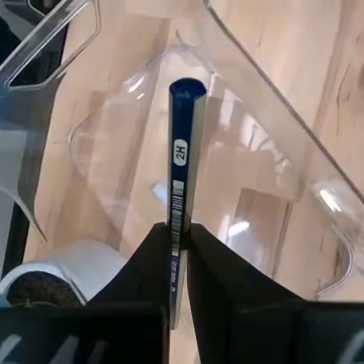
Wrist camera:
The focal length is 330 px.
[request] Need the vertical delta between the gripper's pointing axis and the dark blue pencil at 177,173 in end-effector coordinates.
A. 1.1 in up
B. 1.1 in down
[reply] A.
